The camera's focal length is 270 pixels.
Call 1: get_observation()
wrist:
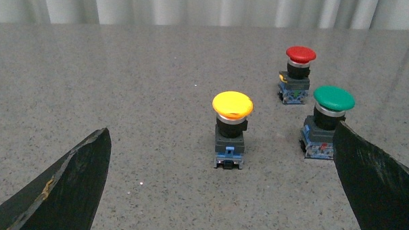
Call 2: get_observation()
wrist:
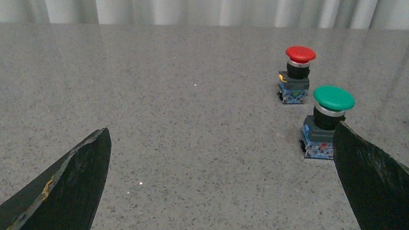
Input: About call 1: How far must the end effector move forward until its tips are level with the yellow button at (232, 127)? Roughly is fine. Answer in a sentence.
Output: The forward distance from the fingertips along the gripper's pointing direction to the yellow button at (232, 127) is 123 millimeters.
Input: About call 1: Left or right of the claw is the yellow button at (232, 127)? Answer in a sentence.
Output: The yellow button at (232, 127) lies to the gripper's right.
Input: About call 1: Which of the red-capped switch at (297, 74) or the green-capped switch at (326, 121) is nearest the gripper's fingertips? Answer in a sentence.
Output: Between the green-capped switch at (326, 121) and the red-capped switch at (297, 74), the end-of-arm tool is nearest to the green-capped switch.
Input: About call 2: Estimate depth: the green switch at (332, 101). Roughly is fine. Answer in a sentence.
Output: Judging by eye, the green switch at (332, 101) is 260 millimeters from the camera.
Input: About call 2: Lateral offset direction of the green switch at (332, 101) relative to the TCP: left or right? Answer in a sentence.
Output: To bring the tool in line with the green switch at (332, 101), nudge it right.
